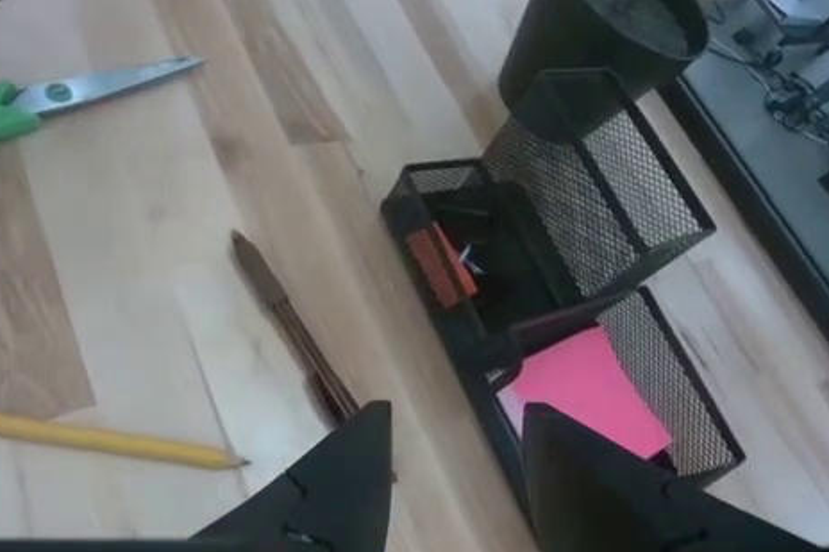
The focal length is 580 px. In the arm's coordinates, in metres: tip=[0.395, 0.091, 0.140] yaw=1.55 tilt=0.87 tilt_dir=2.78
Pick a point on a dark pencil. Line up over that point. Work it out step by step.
Dark pencil: pixel (293, 329)
Spot straight below the gripper: (287, 520)
Error right in the image ≈ -0.005 m
Error up in the image ≈ 0.088 m
Image right, in the arm's axes = (cos(yaw), sin(yaw)) = (cos(1.55), sin(1.55)) = (0.021, 1.000)
Image up, in the arm's axes = (-sin(yaw), cos(yaw)) = (-1.000, 0.021)
Move = error right * image right + error up * image up = -0.005 * (0.021, 1.000) + 0.088 * (-1.000, 0.021) = (-0.088, -0.003) m
New position = tip + move = (0.395, 0.091) + (-0.088, -0.003) = (0.307, 0.088) m
Distance to move = sqrt((-0.088)^2 + (-0.003)^2) = 0.088 m
Lined up before moving (within 0.02 m)? 0.088 >= 0.02, so no
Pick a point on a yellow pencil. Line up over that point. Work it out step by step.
Yellow pencil: pixel (27, 427)
Spot straight below the gripper: (287, 520)
Error right in the image ≈ -0.103 m
Error up in the image ≈ 0.029 m
Image right, in the arm's axes = (cos(yaw), sin(yaw)) = (cos(1.55), sin(1.55)) = (0.021, 1.000)
Image up, in the arm's axes = (-sin(yaw), cos(yaw)) = (-1.000, 0.021)
Move = error right * image right + error up * image up = -0.103 * (0.021, 1.000) + 0.029 * (-1.000, 0.021) = (-0.031, -0.102) m
New position = tip + move = (0.395, 0.091) + (-0.031, -0.102) = (0.364, -0.011) m
Distance to move = sqrt((-0.031)^2 + (-0.102)^2) = 0.107 m
Lined up before moving (within 0.02 m)? 0.107 >= 0.02, so no
